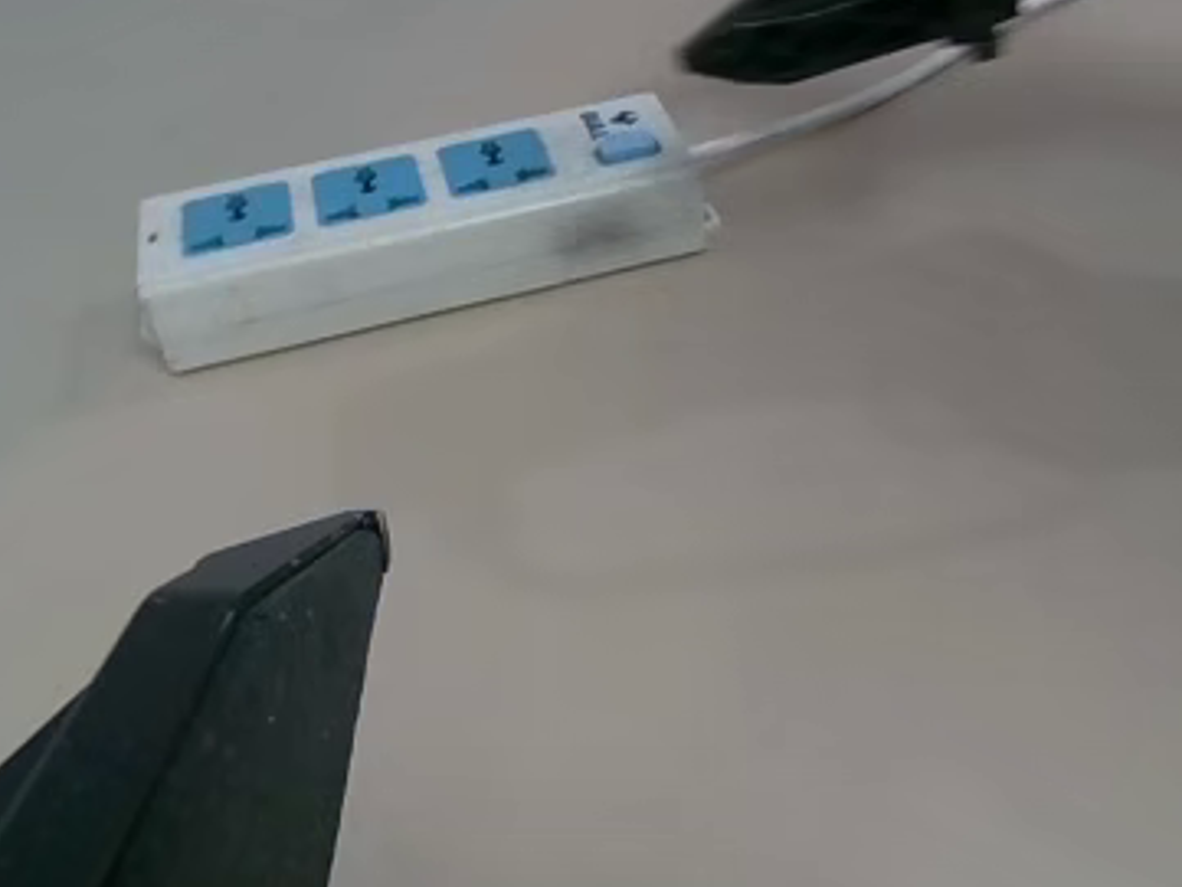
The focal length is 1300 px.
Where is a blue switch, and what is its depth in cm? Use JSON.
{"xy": [496, 162], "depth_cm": 40.7}
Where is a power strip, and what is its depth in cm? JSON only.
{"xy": [394, 234], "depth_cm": 38.4}
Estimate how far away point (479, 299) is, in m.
0.403
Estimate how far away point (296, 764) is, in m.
0.081
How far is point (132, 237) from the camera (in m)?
0.448
